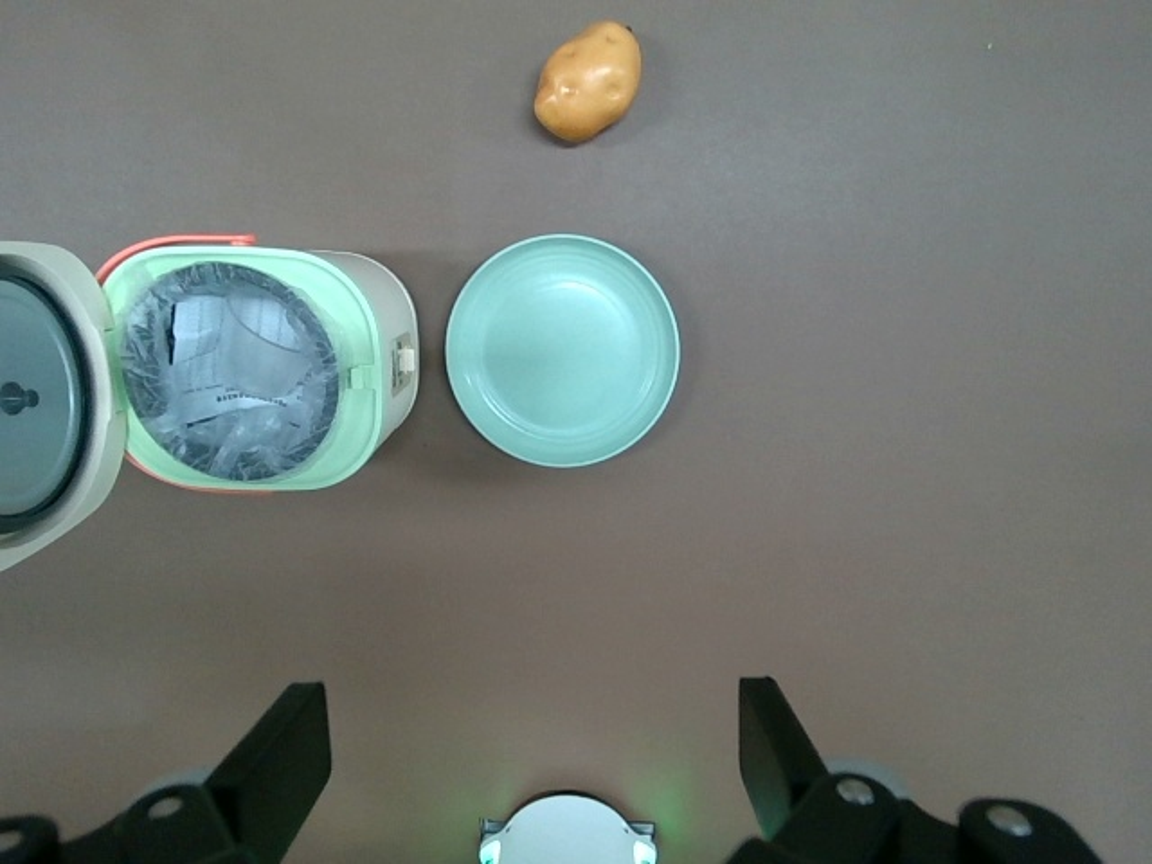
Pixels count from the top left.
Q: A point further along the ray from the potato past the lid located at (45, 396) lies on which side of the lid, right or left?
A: Left.
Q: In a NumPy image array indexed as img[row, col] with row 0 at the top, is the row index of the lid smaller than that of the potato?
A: No.
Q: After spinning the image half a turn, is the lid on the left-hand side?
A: No.
